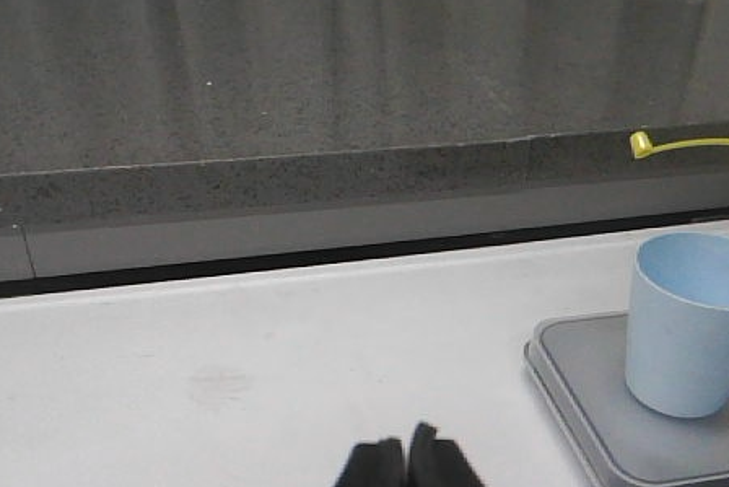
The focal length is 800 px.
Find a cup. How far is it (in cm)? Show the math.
Position in the image: (697, 368)
Edge pixels: (689, 417), (715, 234)
Size in the image = √((715 − 689)² + (417 − 234)²) = 185 px
Physical size ≈ 10.1 cm
Depth = focal length × physical size / size in the image = 800 × 10.1 / 185 = 43.7 cm
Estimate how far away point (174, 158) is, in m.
0.563
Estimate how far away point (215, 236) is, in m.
0.609
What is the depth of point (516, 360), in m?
0.541
